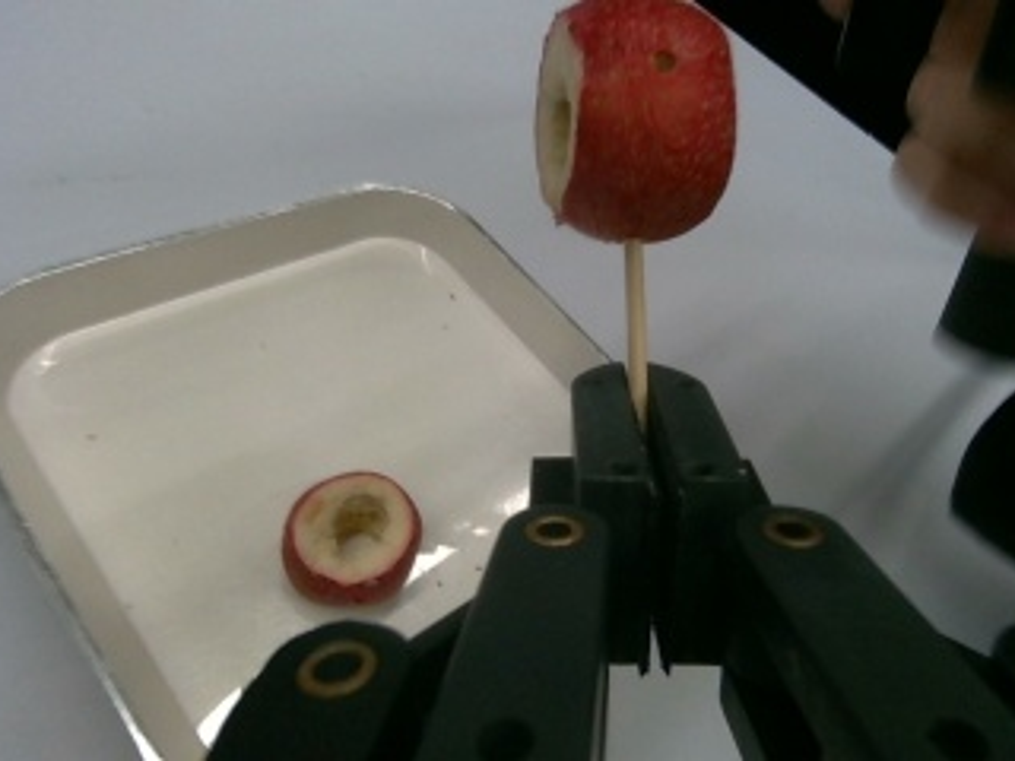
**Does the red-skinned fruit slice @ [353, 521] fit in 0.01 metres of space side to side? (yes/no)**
no

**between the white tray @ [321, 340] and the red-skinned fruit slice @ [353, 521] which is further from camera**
white tray

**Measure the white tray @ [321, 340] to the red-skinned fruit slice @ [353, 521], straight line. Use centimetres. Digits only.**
6.9

